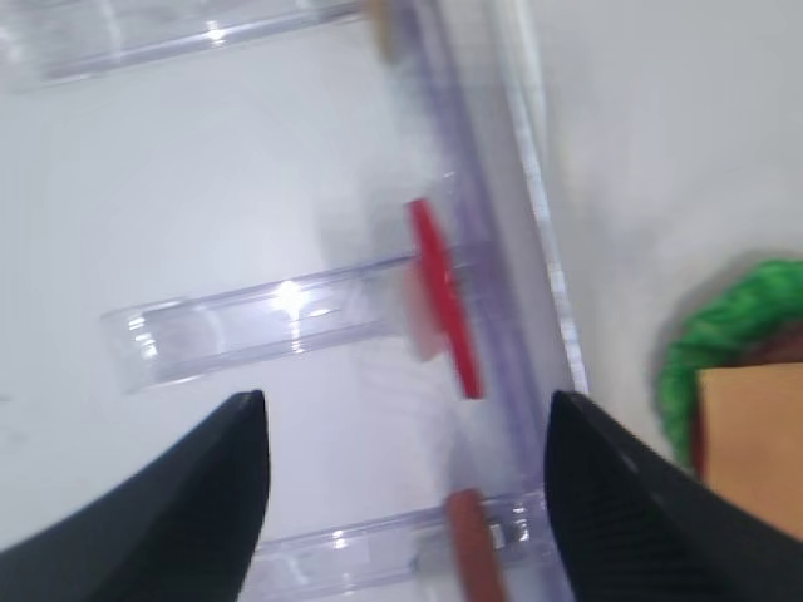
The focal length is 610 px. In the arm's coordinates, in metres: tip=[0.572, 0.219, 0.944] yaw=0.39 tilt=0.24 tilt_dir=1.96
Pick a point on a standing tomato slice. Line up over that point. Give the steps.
Standing tomato slice: at (442, 295)
Spot straight below the gripper: (401, 285)
Offset right in the image ~ 0.015 m
Offset up in the image ~ 0.005 m
Image right, in the arm's axes = (cos(yaw), sin(yaw)) = (cos(0.39), sin(0.39)) = (0.925, 0.380)
Image up, in the arm's axes = (-sin(yaw), cos(yaw)) = (-0.380, 0.925)
Move = offset right * image right + offset up * image up = 0.015 * (0.925, 0.380) + 0.005 * (-0.380, 0.925) = (0.012, 0.010) m
New position = tip + move = (0.572, 0.219) + (0.012, 0.010) = (0.584, 0.229) m
Length of the move = sqrt(0.012**2 + 0.010**2) = 0.016 m
Lined up before moving (within 0.02 m)? 0.016 < 0.02, so yes
